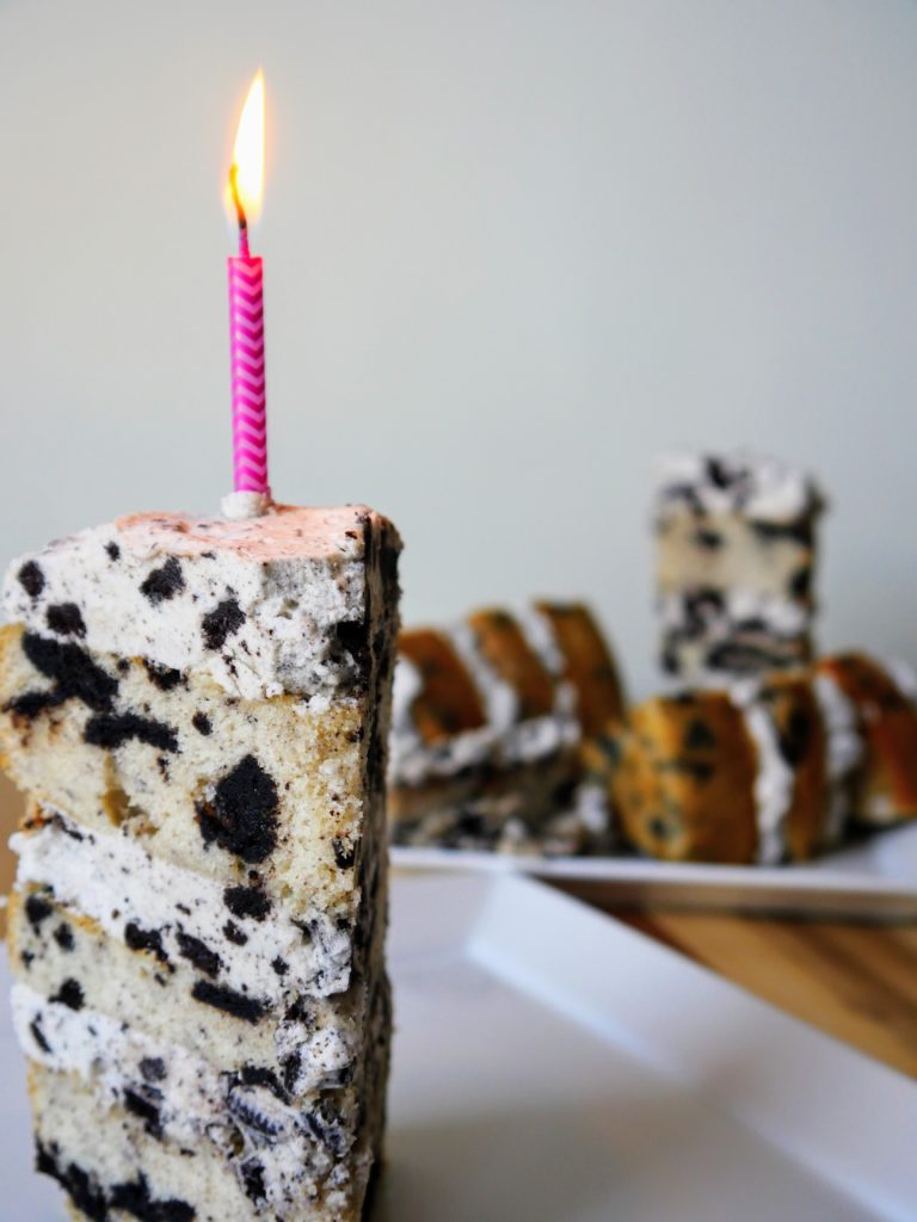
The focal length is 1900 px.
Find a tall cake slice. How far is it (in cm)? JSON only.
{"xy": [734, 566], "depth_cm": 57.1}
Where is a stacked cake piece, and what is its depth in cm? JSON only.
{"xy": [505, 732], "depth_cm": 50.5}
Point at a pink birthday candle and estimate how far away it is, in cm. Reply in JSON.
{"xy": [246, 307], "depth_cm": 26.2}
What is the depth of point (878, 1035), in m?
0.40
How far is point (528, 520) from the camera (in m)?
0.68
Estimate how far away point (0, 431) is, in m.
0.29
